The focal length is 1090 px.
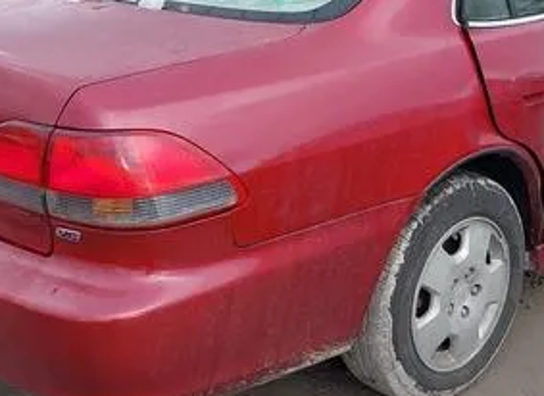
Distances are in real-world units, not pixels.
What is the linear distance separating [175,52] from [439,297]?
1051 millimetres

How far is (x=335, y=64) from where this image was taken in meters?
2.68

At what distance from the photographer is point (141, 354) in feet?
7.96

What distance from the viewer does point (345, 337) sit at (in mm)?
2840

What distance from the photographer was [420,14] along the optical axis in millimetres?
2895

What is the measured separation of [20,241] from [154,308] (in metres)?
0.40

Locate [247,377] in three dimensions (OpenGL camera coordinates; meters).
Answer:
(-0.06, -0.43, -2.66)

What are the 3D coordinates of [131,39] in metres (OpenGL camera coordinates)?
(-0.35, 0.39, -2.71)

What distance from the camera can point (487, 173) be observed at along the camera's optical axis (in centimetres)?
321

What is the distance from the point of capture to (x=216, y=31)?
9.07 feet

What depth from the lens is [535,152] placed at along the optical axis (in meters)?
3.20

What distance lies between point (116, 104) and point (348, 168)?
60 centimetres

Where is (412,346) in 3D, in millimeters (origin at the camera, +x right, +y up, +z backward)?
(389, -411, -3025)

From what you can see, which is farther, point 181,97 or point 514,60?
point 514,60

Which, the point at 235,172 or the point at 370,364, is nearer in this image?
the point at 235,172

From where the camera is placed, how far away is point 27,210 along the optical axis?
252cm

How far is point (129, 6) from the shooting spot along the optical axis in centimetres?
304

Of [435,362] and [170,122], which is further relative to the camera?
[435,362]

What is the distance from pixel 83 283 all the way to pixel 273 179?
0.48m

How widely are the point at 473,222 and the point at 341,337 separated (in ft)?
1.86

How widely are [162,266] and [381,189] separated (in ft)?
2.06
